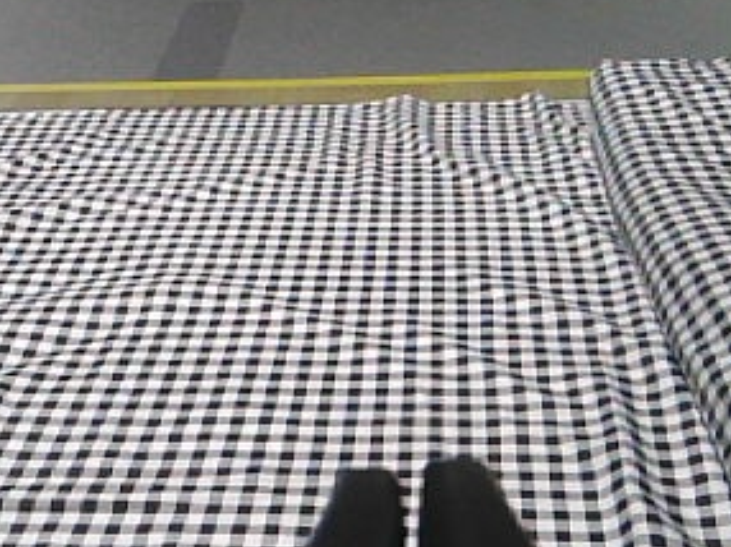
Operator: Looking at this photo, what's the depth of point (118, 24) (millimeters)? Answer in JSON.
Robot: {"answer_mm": 3598}
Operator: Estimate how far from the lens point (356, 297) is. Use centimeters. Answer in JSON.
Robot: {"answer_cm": 108.2}
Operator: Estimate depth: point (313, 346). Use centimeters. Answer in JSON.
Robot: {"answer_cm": 101.2}
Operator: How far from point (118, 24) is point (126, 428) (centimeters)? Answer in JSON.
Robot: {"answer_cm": 284.3}
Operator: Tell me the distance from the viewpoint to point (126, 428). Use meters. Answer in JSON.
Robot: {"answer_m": 0.928}
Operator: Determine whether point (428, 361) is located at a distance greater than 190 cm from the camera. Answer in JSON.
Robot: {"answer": false}
